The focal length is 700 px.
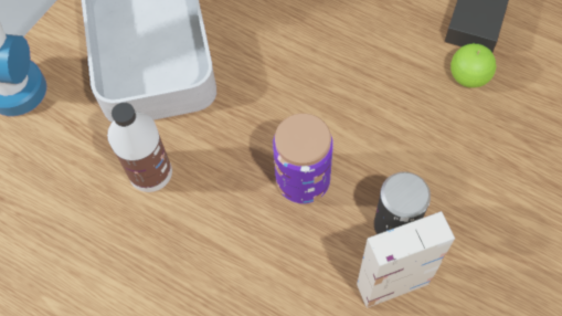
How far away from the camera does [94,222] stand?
105.4 cm

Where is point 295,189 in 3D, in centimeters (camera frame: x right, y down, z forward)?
(2.1, 4.5, 100.7)

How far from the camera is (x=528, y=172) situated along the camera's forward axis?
1.068 meters

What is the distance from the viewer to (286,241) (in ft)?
3.385

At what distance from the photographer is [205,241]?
1036 millimetres

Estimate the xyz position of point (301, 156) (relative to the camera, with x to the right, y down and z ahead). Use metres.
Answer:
(0.028, -0.002, 0.935)

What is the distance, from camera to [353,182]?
1.070 m

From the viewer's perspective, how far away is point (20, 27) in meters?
2.365

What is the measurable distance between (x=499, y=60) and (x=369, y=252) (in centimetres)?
49.3

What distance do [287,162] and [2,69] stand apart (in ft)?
1.460

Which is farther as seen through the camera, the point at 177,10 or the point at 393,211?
the point at 177,10

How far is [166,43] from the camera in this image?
119.0 centimetres

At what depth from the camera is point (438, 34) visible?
118.6cm

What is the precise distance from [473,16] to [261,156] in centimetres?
42.2

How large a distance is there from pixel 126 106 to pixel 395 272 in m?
0.406
